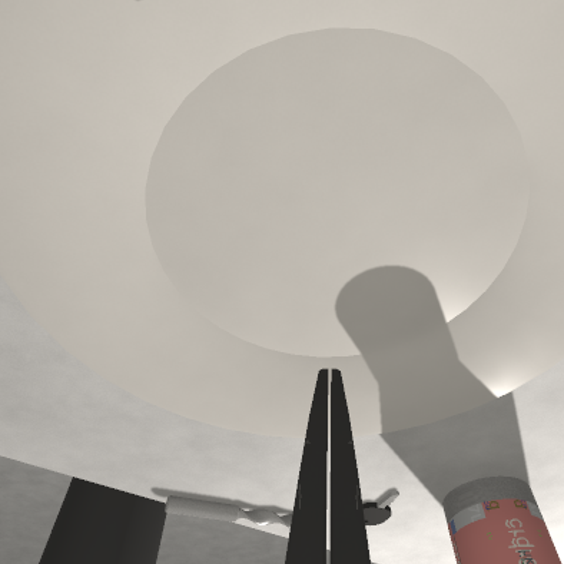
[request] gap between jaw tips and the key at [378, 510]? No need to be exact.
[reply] 0.24 m
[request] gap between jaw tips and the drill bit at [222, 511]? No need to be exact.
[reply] 0.23 m
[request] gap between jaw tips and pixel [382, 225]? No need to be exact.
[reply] 0.07 m
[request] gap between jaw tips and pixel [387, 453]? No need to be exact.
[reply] 0.18 m
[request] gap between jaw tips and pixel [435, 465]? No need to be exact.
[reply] 0.20 m
